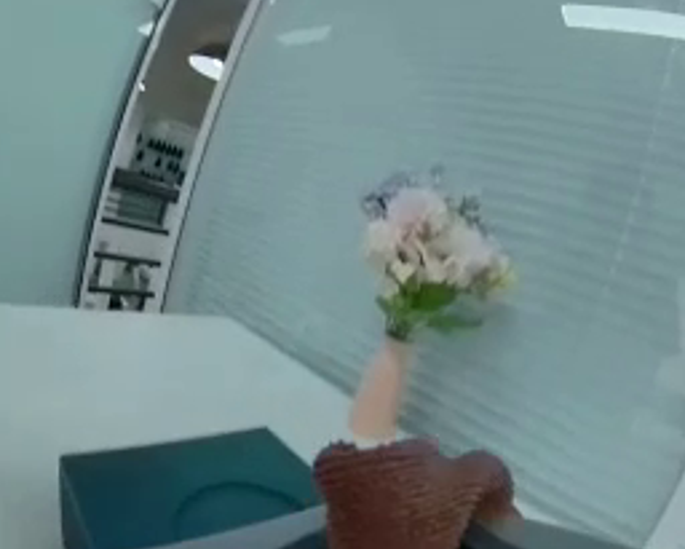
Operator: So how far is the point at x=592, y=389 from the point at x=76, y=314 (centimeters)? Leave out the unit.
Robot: 71.4
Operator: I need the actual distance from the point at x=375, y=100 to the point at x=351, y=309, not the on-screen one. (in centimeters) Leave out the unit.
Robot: 35.5
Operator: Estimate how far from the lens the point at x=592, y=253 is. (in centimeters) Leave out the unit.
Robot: 41.1
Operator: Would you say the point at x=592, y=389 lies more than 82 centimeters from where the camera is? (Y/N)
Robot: N.
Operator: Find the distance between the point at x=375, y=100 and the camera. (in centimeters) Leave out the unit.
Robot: 66.2
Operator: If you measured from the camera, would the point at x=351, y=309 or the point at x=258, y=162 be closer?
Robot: point at x=351, y=309
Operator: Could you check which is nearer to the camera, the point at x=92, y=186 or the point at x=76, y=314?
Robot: point at x=76, y=314
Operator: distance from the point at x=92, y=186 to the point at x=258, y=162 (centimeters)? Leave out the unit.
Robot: 119.6
